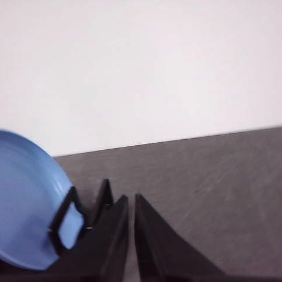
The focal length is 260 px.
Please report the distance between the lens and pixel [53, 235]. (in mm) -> 310 millimeters.
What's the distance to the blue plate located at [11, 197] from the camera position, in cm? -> 35.5 centimeters.
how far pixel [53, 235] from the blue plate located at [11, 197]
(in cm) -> 9.2 centimeters.
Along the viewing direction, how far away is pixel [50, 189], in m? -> 0.426 meters.
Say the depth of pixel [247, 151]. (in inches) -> 23.5 inches.
